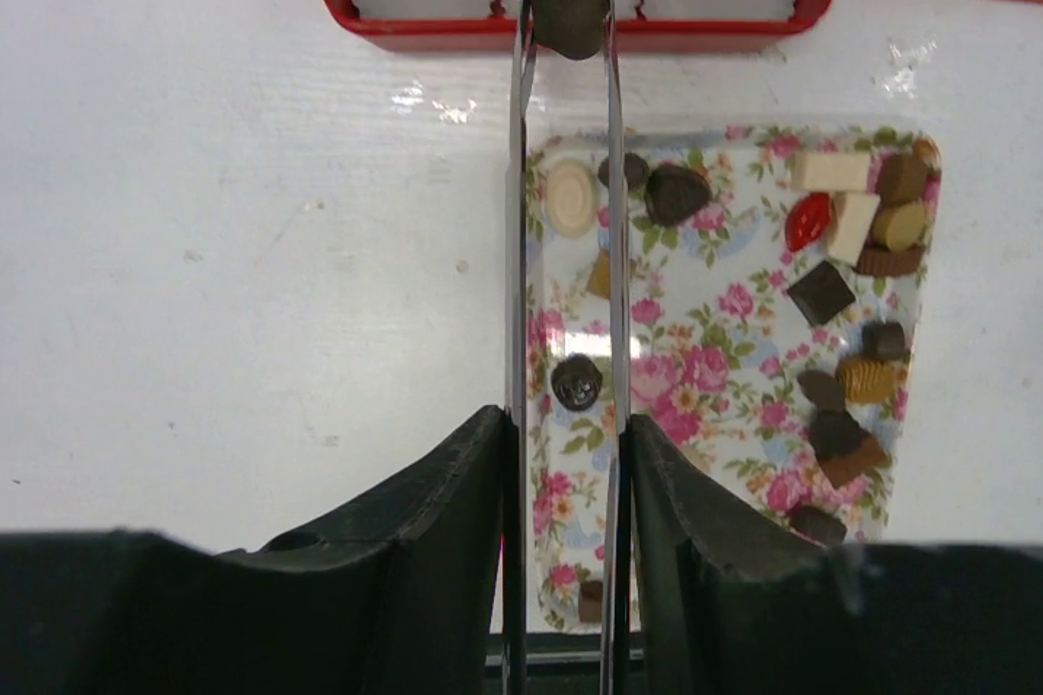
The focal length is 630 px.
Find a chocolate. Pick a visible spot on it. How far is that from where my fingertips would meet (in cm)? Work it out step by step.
Where the fingertips would meet: pixel (567, 424), depth ~ 14.9 cm
Chocolate: pixel (822, 295), depth ~ 33.1 cm
Forward = object depth - fingertip depth = 33.1 - 14.9 = 18.2 cm
Right of the fingertips ~ 12.8 cm
Down from the fingertips ~ -4.7 cm
Straight-line distance = sqrt(forward**2 + right**2 + down**2) = sqrt(18.2**2 + 12.8**2 + (-4.7)**2) = 22.7 cm
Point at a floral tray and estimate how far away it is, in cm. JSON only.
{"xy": [727, 341], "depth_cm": 35.0}
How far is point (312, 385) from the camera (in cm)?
34.7
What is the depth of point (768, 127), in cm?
30.5
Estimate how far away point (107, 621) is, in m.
0.03
